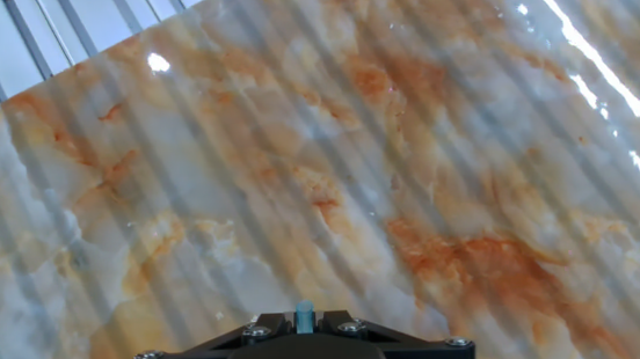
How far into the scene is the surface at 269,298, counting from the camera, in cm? about 37.5 cm
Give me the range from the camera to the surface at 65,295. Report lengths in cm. about 37.4 cm
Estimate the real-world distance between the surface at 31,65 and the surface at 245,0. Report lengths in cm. about 18.1 cm
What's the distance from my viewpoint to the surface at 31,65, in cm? about 42.4 cm
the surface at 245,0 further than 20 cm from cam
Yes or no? yes
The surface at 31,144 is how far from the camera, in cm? about 40.4 cm
